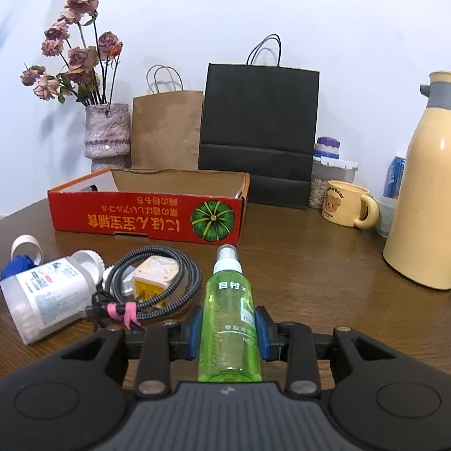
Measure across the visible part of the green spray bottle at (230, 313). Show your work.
Physical span ≈ 2.6 cm
Edge pixels: (202, 313), (254, 313)
Span in the image = 254 - 202 = 52 px
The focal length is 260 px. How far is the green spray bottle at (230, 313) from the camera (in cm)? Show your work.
Distance from the camera = focal length × physical span / span in the image = 260 × 2.6 / 52 = 13.0 cm
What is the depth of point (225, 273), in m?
0.155
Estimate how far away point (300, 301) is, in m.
0.257
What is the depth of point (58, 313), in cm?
17.4
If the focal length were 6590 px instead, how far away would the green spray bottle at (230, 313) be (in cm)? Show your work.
Distance from the camera = focal length × physical span / span in the image = 6590 × 2.6 / 52 = 329.5 cm
